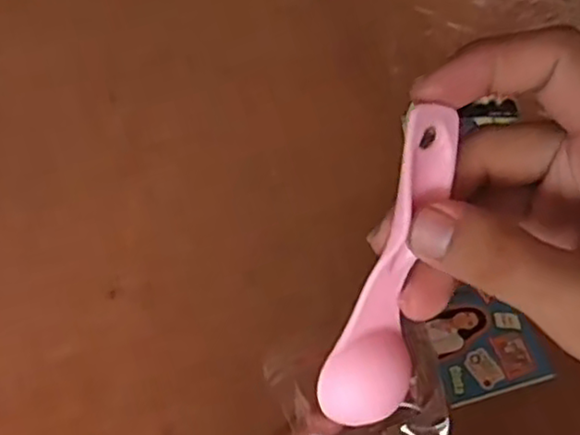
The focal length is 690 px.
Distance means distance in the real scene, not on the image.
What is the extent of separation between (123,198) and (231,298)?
0.108 m

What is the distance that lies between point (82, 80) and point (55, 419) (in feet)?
0.836

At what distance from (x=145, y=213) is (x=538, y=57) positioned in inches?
12.06

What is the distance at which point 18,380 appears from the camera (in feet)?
1.273

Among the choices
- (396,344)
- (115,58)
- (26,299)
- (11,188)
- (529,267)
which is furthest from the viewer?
(115,58)

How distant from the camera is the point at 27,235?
441mm

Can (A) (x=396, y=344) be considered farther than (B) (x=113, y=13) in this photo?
No

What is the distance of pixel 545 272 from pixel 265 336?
0.742ft

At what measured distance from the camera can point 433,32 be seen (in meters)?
0.537

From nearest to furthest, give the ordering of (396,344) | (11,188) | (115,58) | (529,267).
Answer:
1. (529,267)
2. (396,344)
3. (11,188)
4. (115,58)

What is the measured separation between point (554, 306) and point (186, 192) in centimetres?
30.2

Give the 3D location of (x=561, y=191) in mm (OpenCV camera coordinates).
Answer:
(86, -8, 220)

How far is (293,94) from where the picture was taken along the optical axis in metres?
0.497

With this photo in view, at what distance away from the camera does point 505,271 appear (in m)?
0.197

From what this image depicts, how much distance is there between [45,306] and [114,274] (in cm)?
4.4

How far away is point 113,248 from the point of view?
0.436 m

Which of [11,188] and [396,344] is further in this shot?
[11,188]

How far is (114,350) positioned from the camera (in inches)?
15.66

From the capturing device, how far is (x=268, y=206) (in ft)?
1.468

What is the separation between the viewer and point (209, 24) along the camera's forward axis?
0.543 meters

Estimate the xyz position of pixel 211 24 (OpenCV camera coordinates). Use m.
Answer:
(-0.062, -0.151, 0.542)

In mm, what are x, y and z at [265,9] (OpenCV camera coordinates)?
(-20, -167, 554)

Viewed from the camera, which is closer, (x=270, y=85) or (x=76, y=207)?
(x=76, y=207)
